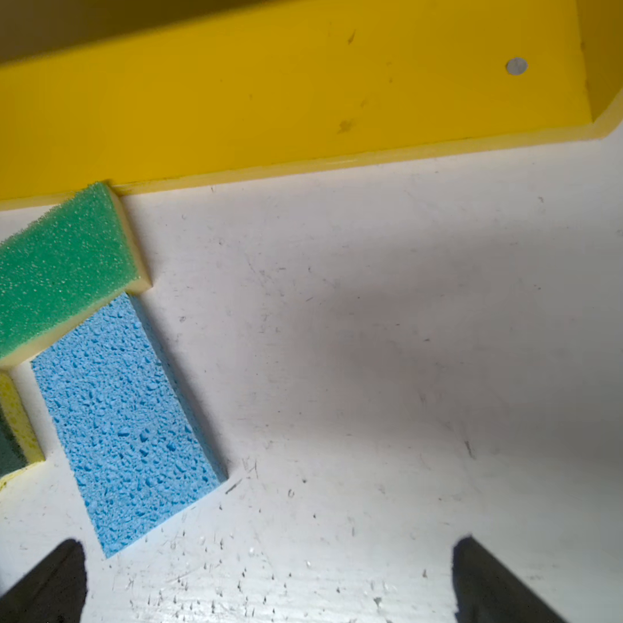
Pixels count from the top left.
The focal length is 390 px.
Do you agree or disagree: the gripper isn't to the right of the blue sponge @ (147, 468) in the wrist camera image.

disagree

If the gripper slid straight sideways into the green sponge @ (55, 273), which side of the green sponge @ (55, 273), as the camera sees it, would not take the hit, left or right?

left

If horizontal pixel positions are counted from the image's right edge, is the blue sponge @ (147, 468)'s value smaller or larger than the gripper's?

larger

